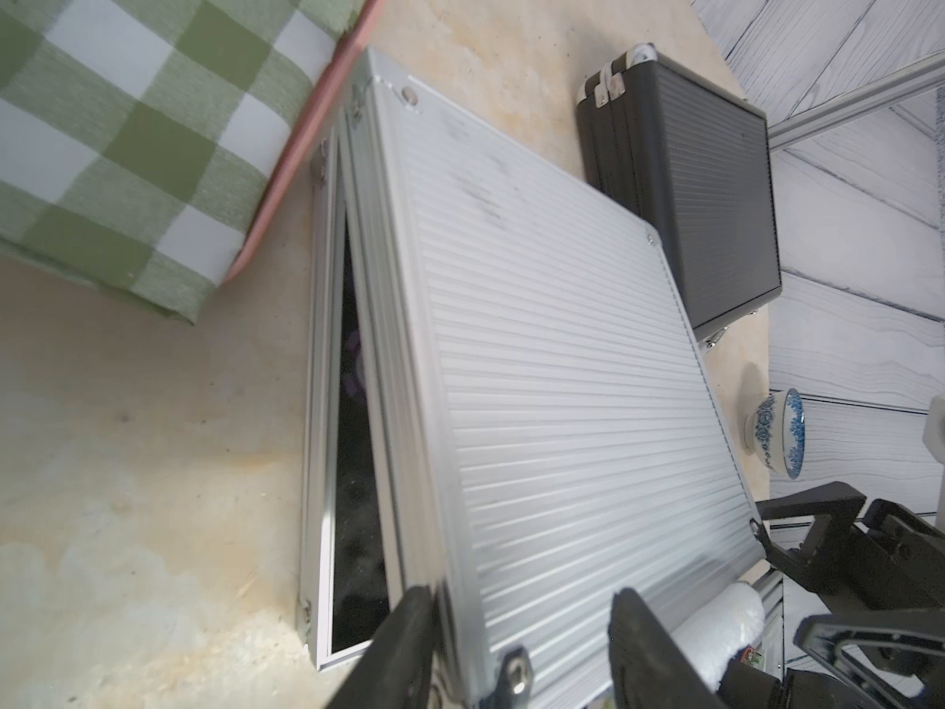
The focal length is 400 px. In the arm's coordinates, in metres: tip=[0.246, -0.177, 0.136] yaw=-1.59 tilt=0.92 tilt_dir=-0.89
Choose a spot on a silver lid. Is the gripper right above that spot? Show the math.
Silver lid: pixel (544, 367)
Going straight down, the gripper lands at: (492, 590)
Offset right in the picture ~ 0.037 m
Offset up in the picture ~ 0.056 m
Picture right, in the arm's axes = (cos(yaw), sin(yaw)) = (cos(-1.59), sin(-1.59)) = (-0.019, -1.000)
Picture up, in the arm's axes = (-sin(yaw), cos(yaw)) = (1.000, -0.019)
Move = offset right * picture right + offset up * picture up = 0.037 * (-0.019, -1.000) + 0.056 * (1.000, -0.019) = (0.055, -0.038) m
Goal = tip + move = (0.246, -0.177) + (0.055, -0.038) = (0.301, -0.215) m
Length of the move = sqrt(0.055**2 + (-0.038)**2) = 0.067 m
Lined up (within 0.02 m)? 0.067 >= 0.02, so no
